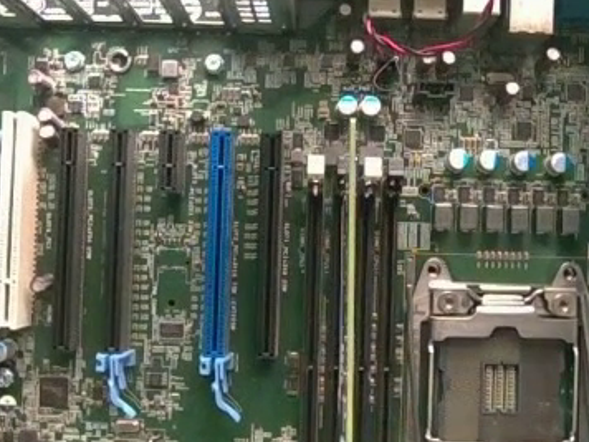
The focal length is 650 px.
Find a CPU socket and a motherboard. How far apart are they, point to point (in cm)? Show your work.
CPU socket: at (500, 365), depth ~ 26.5 cm
Motherboard: at (242, 254), depth ~ 26.9 cm
Gap across the image ~ 11.5 cm
Depth gap = 26.9 - 26.5 = 0.4 cm
Distance = sqrt(gap across the image**2 + depth gap**2) = sqrt(11.5**2 + 0.4**2) = 11.5 cm
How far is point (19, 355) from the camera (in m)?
0.267
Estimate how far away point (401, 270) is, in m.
0.268
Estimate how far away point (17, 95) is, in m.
0.271
